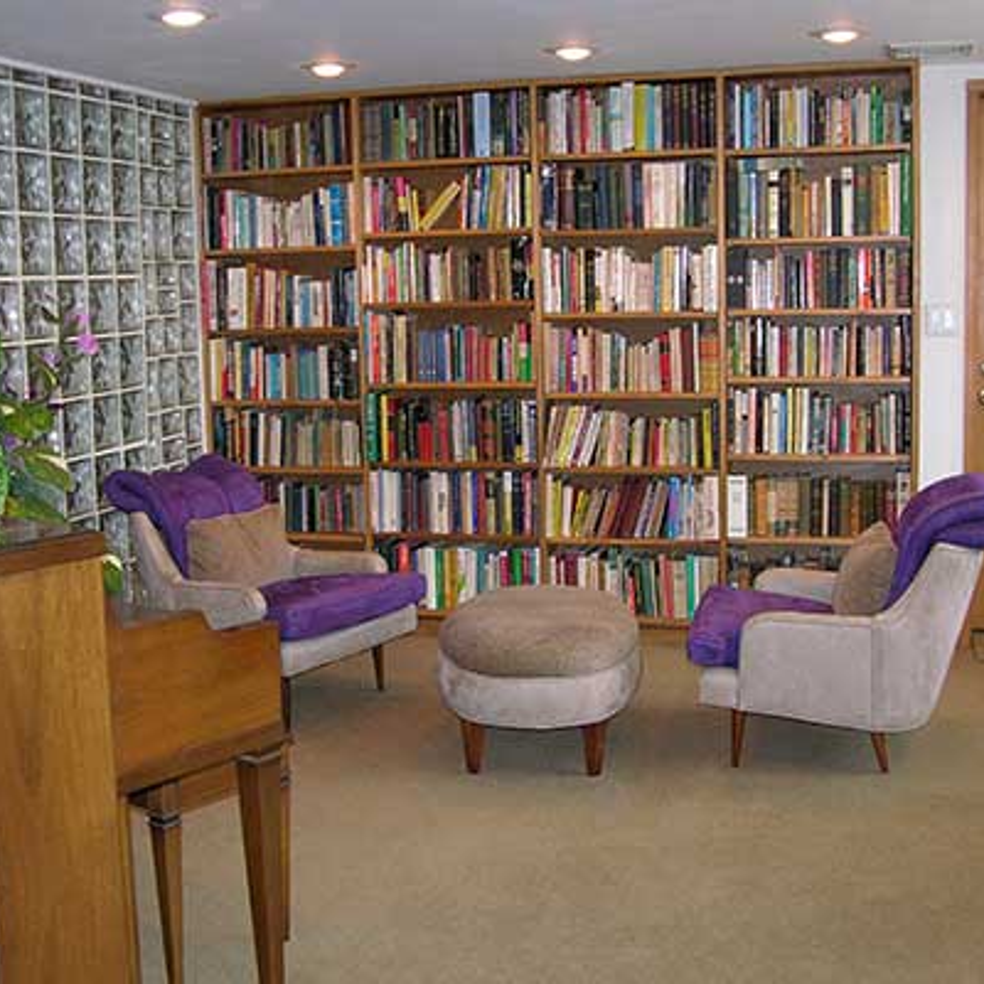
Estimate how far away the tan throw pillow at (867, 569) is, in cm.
476.2
